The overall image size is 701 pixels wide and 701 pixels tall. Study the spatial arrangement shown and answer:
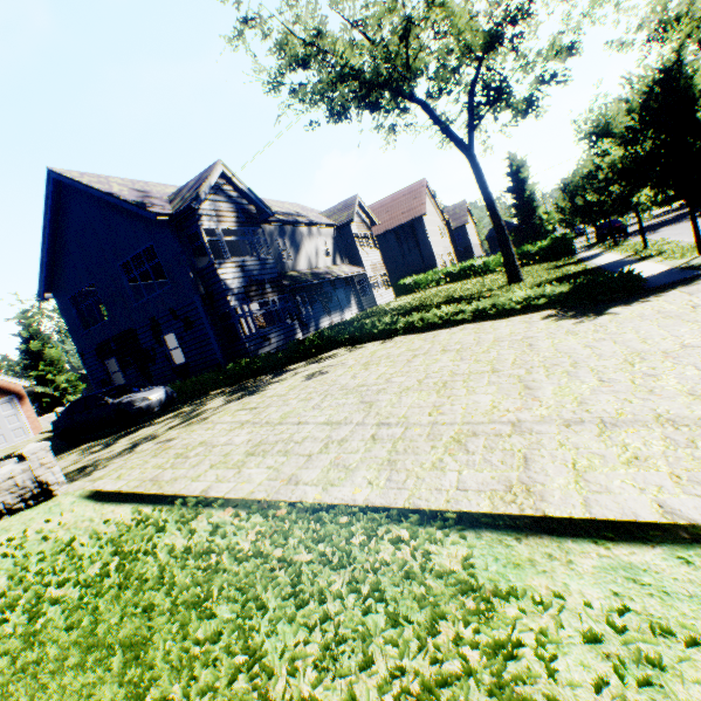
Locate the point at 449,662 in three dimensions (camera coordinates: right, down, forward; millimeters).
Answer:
(618, 1950, 2356)

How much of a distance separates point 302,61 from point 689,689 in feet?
80.6

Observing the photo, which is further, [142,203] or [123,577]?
[142,203]

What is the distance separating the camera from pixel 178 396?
665 inches

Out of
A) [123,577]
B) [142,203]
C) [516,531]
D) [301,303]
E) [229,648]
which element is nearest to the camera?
[229,648]

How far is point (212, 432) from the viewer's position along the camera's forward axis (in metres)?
7.91

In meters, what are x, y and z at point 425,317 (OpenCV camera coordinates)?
(2.70, -1.19, 13.63)

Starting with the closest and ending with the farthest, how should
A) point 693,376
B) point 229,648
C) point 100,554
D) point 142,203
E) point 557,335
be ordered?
1. point 229,648
2. point 100,554
3. point 693,376
4. point 557,335
5. point 142,203

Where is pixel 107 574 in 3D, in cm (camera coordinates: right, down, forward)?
(-267, 244, 405)

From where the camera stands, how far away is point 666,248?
631 inches

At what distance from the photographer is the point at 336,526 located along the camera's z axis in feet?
12.6

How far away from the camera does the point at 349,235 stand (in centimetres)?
3320

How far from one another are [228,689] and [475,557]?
2.01 metres

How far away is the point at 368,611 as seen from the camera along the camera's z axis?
283 centimetres

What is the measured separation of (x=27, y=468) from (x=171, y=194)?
1516 centimetres

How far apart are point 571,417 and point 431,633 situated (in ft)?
10.6

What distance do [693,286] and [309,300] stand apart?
17586mm

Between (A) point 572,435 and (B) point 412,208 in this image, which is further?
(B) point 412,208

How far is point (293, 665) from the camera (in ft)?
8.34

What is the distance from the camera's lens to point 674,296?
916cm

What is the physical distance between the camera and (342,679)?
2.42 metres

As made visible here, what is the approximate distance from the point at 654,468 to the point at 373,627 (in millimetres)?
2790

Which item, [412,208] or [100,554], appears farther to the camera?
[412,208]
